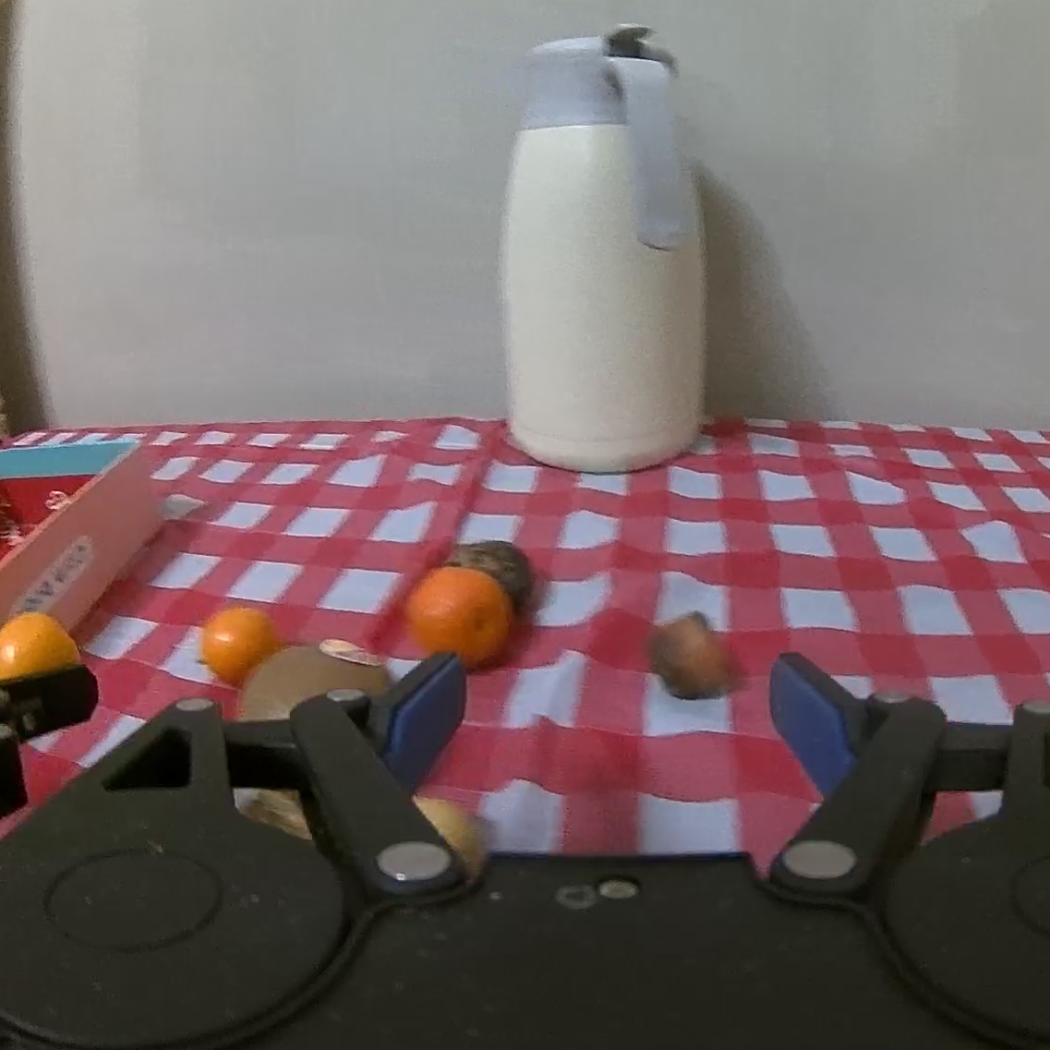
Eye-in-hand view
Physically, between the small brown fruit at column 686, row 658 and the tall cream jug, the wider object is the tall cream jug.
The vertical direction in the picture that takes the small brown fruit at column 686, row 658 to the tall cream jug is up.
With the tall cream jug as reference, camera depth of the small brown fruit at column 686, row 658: closer.
